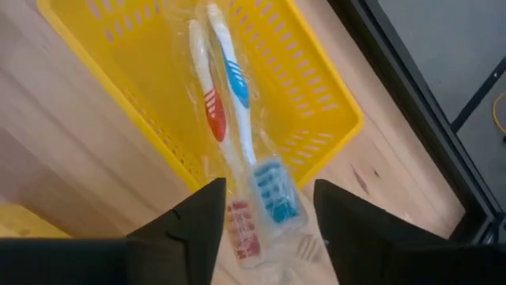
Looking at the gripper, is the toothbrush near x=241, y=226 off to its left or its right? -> left
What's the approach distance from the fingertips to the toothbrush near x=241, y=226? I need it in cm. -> 1.0
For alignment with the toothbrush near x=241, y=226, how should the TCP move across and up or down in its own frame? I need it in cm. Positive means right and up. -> -1.5, -2.8
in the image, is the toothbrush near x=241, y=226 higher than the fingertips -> no
